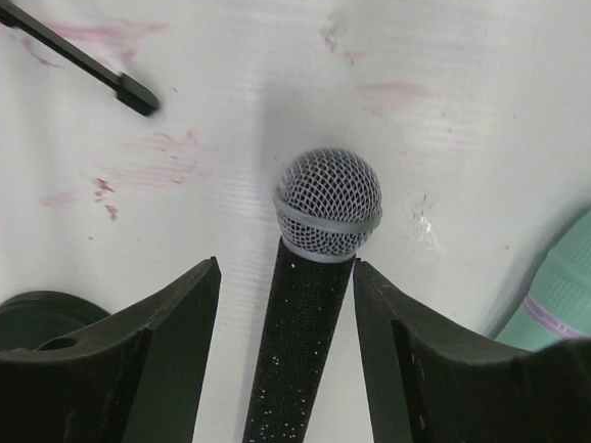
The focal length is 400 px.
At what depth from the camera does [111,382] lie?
6.7 centimetres

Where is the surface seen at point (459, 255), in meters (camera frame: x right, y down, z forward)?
(0.093, 0.019, 0.224)

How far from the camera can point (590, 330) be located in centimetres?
20.3

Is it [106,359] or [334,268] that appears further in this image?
[334,268]

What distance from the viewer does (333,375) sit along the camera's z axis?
26.1 centimetres

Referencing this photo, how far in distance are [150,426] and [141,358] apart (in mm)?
16

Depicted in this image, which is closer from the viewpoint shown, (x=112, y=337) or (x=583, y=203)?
(x=112, y=337)

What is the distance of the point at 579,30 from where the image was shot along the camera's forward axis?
0.586 feet

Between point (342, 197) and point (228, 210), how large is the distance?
0.083 metres

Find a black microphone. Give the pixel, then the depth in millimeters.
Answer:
(316, 268), 175 millimeters

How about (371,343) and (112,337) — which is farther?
(371,343)

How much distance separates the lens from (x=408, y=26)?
184 mm

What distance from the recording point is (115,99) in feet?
0.681

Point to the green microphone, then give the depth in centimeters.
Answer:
[577, 278], 19.7 centimeters

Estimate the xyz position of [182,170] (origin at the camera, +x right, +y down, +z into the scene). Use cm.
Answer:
(-6.1, -2.8, 21.9)

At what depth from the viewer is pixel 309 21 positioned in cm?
18.7

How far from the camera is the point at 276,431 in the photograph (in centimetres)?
20.9

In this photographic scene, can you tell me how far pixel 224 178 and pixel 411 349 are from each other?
0.162 meters

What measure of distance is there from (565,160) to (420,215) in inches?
3.04
